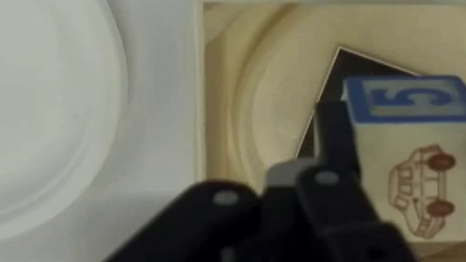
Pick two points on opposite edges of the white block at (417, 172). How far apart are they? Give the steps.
Actual span: about 4.0 cm
Edges: (416, 77), (418, 242)
Span in pixels = sqrt((418 - 416)^2 + (242 - 77)^2) = 165 px
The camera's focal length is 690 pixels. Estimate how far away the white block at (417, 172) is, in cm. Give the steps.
Distance = focal length * actual span / span in pixels = 690 * 4.0 / 165 = 16.7 cm
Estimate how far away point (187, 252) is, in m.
0.105
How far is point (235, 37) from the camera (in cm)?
26.7
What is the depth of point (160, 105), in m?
0.283
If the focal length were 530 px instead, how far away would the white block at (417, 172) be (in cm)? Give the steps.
Distance = focal length * actual span / span in pixels = 530 * 4.0 / 165 = 12.8 cm
